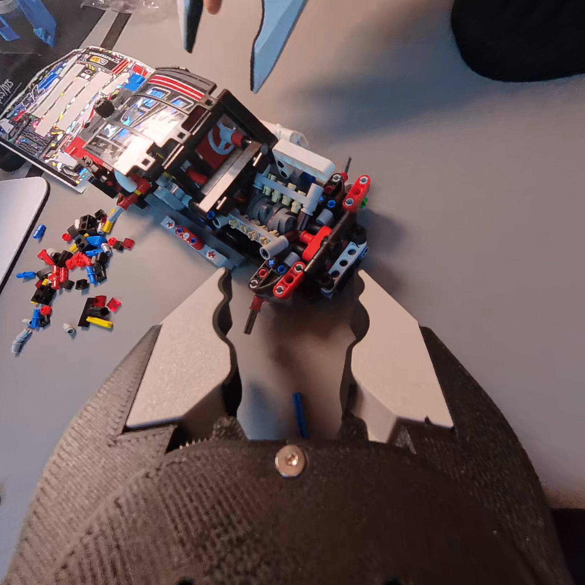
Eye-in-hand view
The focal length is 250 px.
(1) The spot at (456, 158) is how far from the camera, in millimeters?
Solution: 162 mm
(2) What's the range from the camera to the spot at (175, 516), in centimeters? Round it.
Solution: 4 cm
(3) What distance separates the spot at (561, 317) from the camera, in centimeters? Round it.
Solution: 12 cm
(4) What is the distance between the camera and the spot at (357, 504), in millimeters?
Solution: 44 mm
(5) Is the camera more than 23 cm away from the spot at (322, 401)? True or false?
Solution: False
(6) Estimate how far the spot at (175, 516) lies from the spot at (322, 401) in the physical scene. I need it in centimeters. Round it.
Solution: 10 cm
